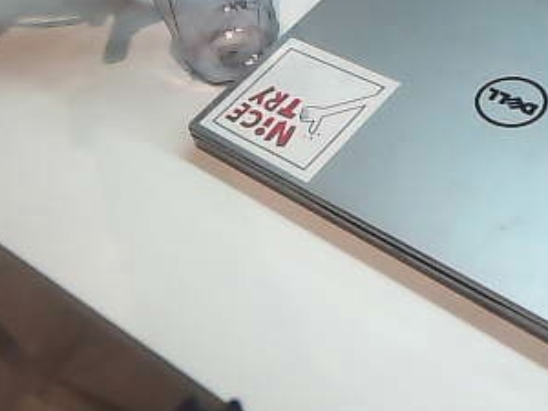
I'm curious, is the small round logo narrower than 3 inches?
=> yes
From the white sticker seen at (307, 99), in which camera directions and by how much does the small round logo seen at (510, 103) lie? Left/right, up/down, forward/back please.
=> right by 4.6 inches, down by 0.1 inches and back by 1.4 inches
